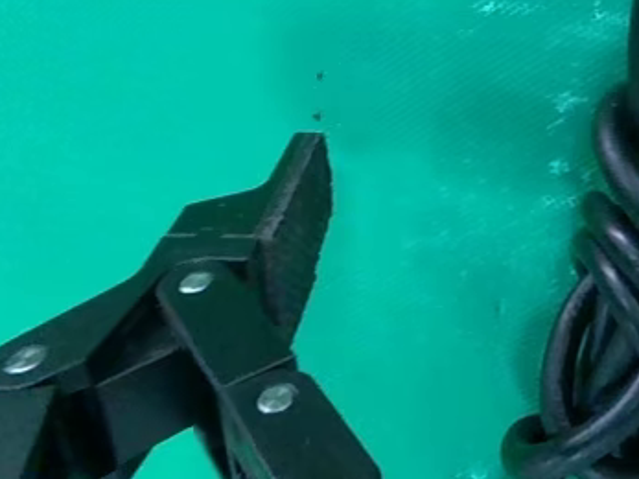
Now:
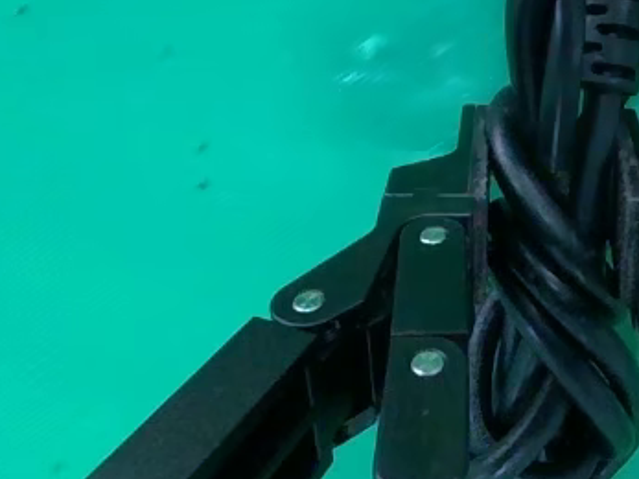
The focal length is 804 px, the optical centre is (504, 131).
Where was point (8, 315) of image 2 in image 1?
[112, 238]
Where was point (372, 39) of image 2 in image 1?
out of view
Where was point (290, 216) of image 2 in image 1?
[410, 151]
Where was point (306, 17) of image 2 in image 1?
out of view
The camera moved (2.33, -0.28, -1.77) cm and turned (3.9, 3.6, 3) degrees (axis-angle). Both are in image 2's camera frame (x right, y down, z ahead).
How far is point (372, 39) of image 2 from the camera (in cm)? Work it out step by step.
Match in image 1: out of view, so can't triangulate
Estimated depth ~ 21.6 cm
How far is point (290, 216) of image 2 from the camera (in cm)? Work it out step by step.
Match in image 1: (410, 151)
Lens distortion: small
Corrected for the turn = (410, 151) rotated by (-3.9, -3.6, -3) degrees = (360, 213)
Parallax in x = 360 - 290 = 70 px
Pixels from centre = 360 - 504 = -144 px
Depth = (focal length * move right - pixels from centre * move ahead) / parallax = (804 * 2.33 - (-144) * (-1.77)) / 70 = (1873.32 - 254.88) / 70 = 1618.44 / 70 = 23.1 cm
